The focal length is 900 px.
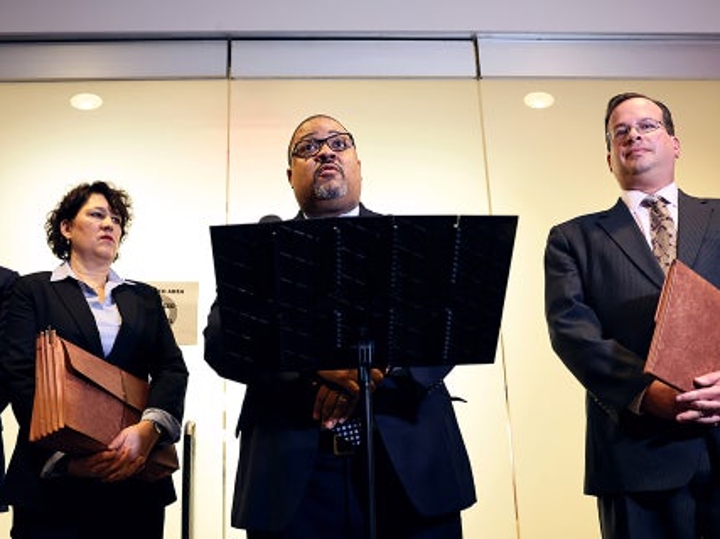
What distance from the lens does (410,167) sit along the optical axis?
13.9 feet

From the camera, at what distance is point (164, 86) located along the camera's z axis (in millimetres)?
4364

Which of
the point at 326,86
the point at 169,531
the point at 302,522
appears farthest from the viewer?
the point at 326,86

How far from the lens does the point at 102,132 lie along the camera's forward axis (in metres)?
4.25

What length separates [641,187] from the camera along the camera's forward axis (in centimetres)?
251

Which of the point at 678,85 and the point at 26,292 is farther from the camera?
the point at 678,85

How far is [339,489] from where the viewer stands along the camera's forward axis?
2.06m

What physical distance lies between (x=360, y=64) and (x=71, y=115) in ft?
4.62

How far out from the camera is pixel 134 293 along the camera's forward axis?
282 cm

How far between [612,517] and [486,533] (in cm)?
161

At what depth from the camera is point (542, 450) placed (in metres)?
3.81

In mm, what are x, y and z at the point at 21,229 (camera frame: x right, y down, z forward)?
(-1524, -178, 4048)

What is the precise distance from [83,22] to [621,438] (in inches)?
135

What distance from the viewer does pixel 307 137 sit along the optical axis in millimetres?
2510

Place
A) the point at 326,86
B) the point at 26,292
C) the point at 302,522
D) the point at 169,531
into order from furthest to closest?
the point at 326,86, the point at 169,531, the point at 26,292, the point at 302,522

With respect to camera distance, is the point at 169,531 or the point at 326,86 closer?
the point at 169,531

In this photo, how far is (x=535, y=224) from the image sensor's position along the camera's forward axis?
4.14m

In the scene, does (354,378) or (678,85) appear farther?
(678,85)

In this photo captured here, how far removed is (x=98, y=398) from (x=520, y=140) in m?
2.61

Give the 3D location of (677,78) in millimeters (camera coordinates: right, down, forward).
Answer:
(1584, -956, 4495)

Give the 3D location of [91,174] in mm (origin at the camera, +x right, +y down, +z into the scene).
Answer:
(-1242, -441, 4169)

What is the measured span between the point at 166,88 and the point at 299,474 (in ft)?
9.26

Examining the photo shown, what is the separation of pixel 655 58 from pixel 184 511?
3.14 meters
